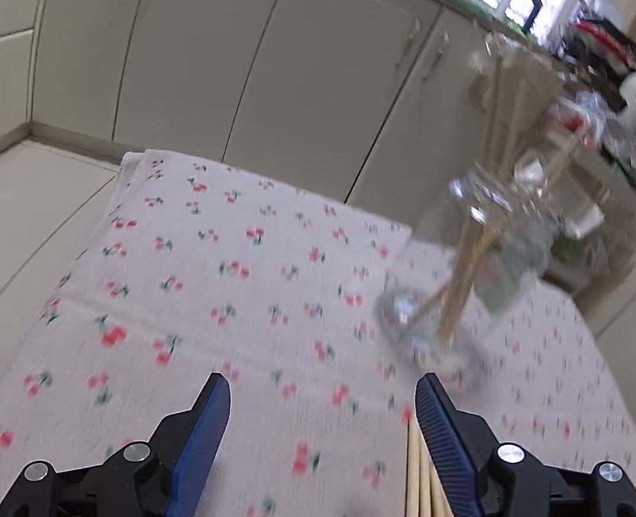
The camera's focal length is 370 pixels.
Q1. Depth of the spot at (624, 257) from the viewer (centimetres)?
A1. 77.6 centimetres

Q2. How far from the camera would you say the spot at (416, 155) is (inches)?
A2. 37.3 inches

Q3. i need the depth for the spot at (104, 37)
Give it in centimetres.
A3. 77.2 centimetres

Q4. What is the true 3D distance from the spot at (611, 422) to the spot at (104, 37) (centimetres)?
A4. 129.9 centimetres

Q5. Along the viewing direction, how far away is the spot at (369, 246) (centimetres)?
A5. 30.0 centimetres

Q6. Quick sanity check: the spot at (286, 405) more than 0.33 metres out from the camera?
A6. No

